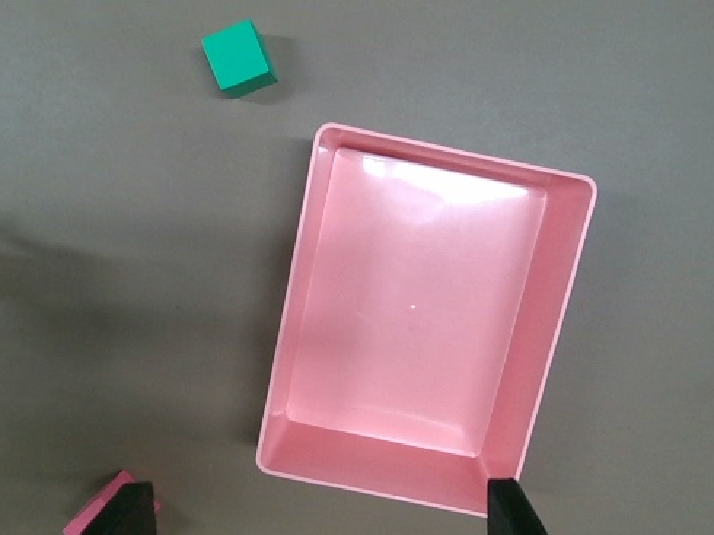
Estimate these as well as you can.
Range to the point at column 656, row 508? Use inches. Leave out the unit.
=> 24.1
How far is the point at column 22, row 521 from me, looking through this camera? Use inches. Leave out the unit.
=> 25.3
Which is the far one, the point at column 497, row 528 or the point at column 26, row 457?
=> point at column 26, row 457
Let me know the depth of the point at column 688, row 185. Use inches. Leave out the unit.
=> 22.1
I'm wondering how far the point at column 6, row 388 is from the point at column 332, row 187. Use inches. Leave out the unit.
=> 16.8
